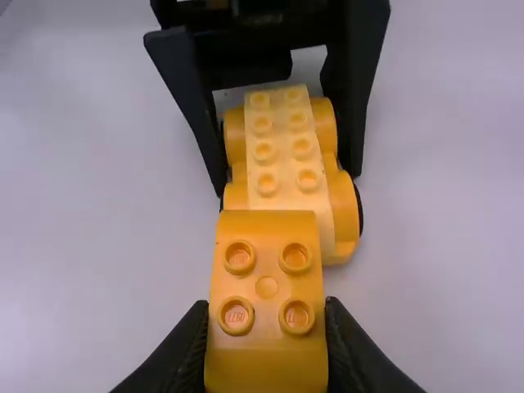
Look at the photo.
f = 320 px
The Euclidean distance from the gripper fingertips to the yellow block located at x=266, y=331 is 1.2 cm.
